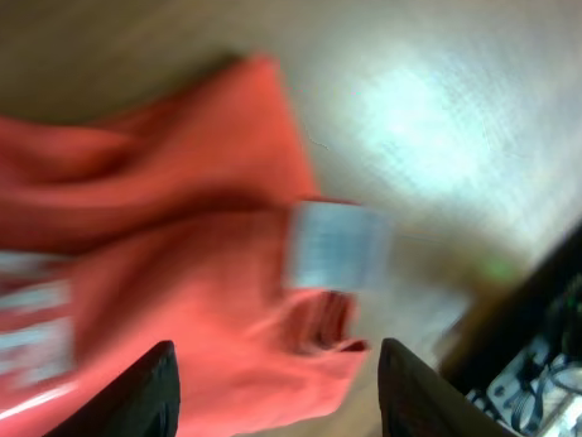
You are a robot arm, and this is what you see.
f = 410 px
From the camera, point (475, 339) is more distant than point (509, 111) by 50 mm.
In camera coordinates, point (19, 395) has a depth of 142 mm.
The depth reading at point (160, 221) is 184 mm.
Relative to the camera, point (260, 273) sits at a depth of 174 mm.
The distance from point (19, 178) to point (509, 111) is 288 mm.
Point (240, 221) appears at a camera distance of 182 mm.
